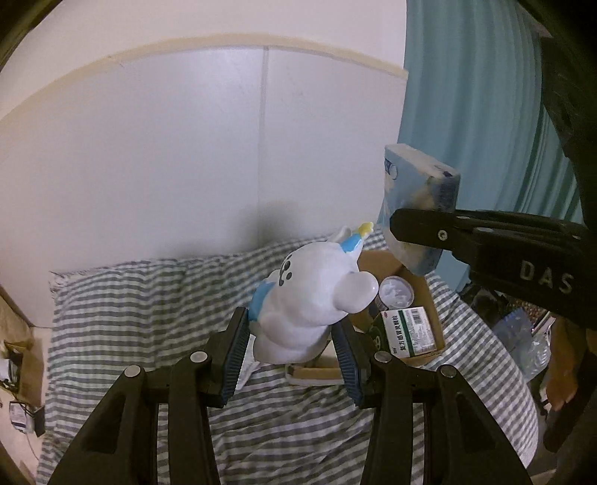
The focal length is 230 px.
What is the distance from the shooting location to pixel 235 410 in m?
0.270

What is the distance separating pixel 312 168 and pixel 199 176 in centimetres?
22.4

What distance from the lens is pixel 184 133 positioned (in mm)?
323

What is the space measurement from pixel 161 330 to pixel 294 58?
53.5cm

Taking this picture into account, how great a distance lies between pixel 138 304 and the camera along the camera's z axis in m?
0.353

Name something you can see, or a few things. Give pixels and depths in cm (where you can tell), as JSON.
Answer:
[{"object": "teal curtain", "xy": [466, 111]}, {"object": "round silver-lidded tin", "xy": [397, 292], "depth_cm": 33.3}, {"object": "white plush toy", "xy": [313, 299], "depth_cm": 9.8}, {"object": "bed", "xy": [149, 305], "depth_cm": 36.1}]

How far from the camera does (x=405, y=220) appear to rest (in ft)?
0.312

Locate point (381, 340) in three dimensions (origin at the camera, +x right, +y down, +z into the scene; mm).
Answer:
(124, 117, 278)

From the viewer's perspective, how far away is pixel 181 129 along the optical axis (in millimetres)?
317

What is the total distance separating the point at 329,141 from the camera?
1.386ft

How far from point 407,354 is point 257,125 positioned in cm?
42.9

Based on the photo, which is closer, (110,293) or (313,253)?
(313,253)

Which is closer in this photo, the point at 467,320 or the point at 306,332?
the point at 306,332

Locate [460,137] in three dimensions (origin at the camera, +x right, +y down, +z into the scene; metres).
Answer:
(0.588, -0.403, 0.554)

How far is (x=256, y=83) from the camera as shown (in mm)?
309

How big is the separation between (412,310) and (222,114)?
433mm

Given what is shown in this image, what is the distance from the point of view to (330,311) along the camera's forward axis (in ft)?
0.323
